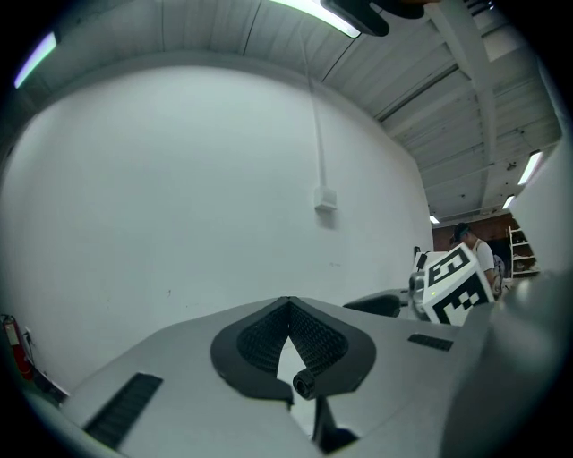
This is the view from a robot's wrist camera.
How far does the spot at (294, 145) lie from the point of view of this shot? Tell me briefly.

Seen from the camera, the spot at (294, 145) lies at a depth of 54.5 cm.

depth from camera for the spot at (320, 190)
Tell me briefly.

The spot at (320, 190) appears at a camera distance of 50.5 cm.

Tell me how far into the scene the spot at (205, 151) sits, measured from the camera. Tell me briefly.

The distance from the camera to the spot at (205, 151) is 39.7 cm.

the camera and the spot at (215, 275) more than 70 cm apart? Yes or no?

No

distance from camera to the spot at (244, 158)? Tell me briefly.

Along the camera's viewing axis, the spot at (244, 158) is 44.9 cm out.

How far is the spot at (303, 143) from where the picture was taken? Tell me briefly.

Relative to the camera, the spot at (303, 143) sits at a depth of 56.7 cm.

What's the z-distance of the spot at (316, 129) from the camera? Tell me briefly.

Seen from the camera, the spot at (316, 129) lies at a depth of 62.4 cm.

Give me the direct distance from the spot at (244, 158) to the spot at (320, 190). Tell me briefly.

Measured in 3D, the distance from the spot at (244, 158) to the spot at (320, 190) is 31.1 cm.

